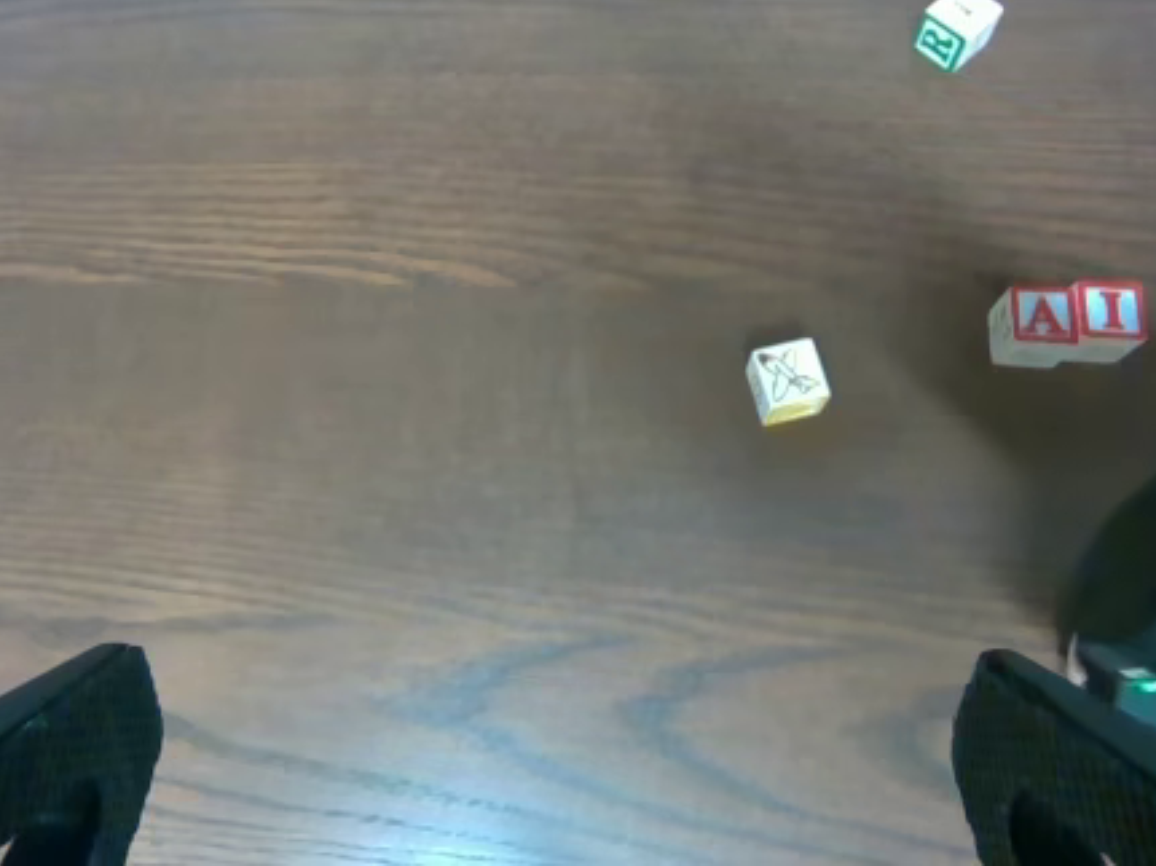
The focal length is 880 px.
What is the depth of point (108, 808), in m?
0.087
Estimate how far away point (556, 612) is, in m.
0.418
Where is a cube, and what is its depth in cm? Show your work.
Pixel: (961, 20)
Opposite edges: (935, 3), (981, 49)
Apparent span = √((981 - 935)² + (49 - 3)²) = 65 px
Actual span ≈ 3.5 cm
Depth = focal length · actual span / apparent span = 880 · 3.5 / 65 = 47.4 cm
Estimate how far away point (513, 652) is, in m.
0.414
